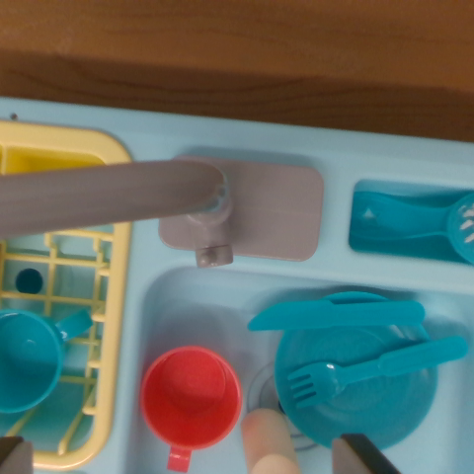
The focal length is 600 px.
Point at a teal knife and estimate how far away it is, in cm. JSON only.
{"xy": [292, 315], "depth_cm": 37.3}
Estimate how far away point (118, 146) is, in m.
0.326
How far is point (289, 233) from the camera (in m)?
0.314
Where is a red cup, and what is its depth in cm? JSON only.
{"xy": [192, 389], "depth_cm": 38.8}
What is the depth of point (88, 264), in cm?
38.6
